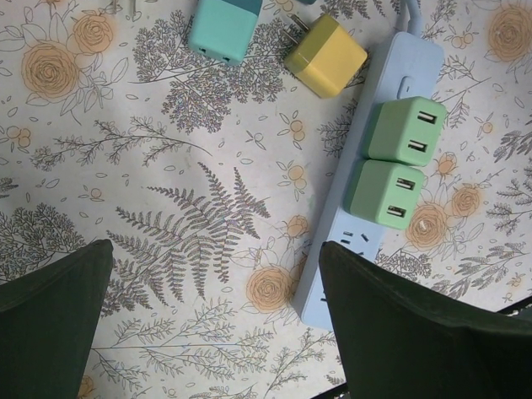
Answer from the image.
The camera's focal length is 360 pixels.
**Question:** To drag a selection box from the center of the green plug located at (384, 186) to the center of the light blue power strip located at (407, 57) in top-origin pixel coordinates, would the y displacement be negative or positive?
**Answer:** negative

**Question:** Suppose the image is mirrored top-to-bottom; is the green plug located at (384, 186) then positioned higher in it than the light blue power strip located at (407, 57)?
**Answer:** yes

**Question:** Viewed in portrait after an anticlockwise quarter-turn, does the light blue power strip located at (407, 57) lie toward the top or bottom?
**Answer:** top

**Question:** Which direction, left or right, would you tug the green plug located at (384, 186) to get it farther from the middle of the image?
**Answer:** right

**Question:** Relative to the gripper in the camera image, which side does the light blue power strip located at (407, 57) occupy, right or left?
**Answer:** right

